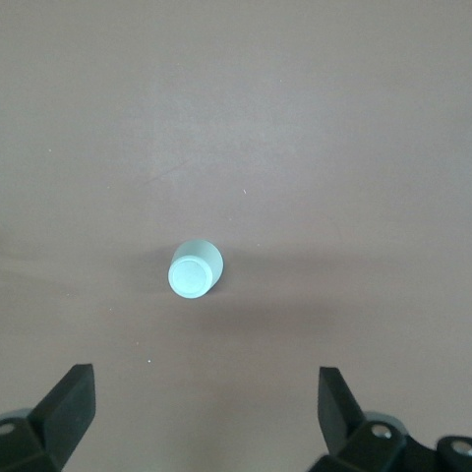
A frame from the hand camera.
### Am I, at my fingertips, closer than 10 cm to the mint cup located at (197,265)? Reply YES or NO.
NO.

